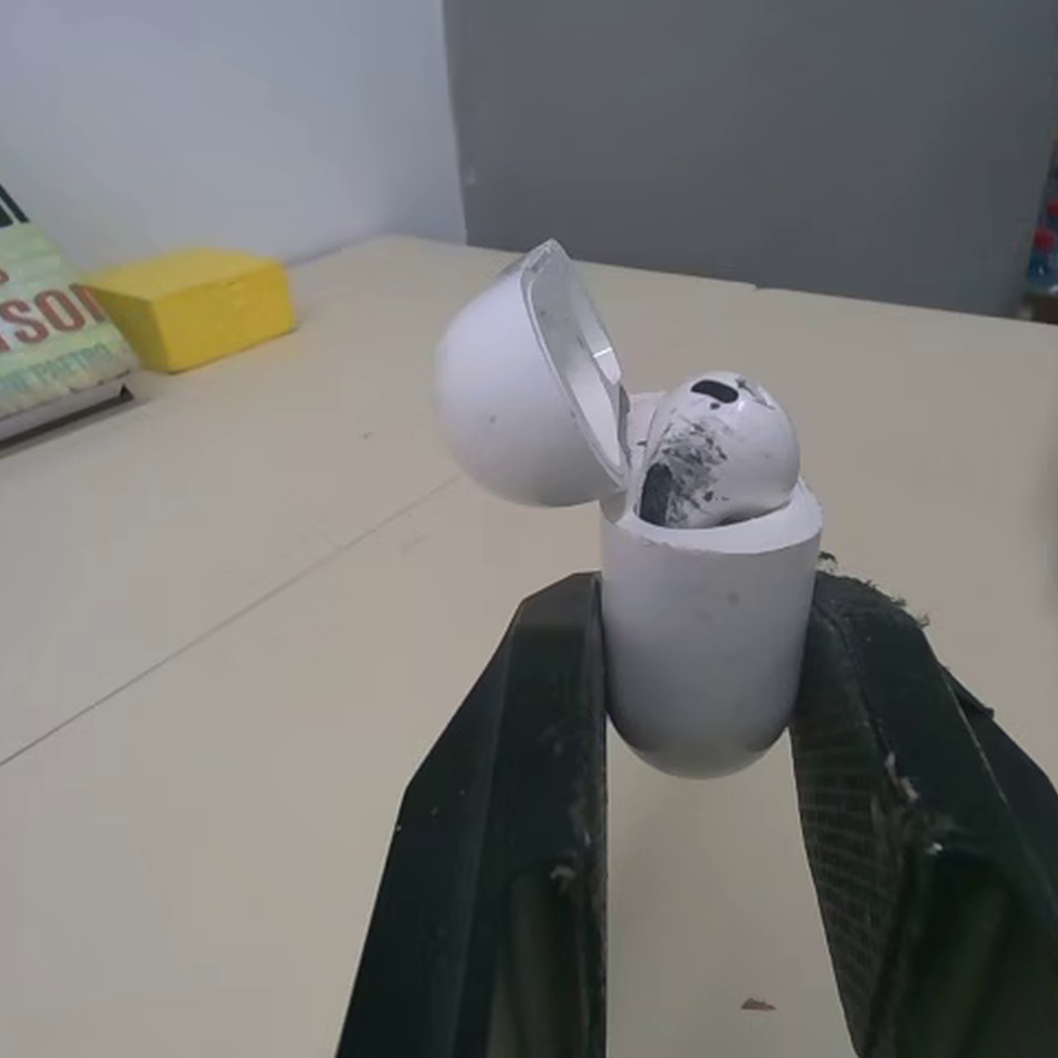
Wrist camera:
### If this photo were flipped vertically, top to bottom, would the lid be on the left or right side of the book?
right

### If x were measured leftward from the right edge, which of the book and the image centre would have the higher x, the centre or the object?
the object

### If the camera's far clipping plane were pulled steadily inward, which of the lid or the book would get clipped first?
the book

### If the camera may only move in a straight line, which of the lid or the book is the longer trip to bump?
the book

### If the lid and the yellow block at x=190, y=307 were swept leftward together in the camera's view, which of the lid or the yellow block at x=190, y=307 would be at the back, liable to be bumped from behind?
the lid

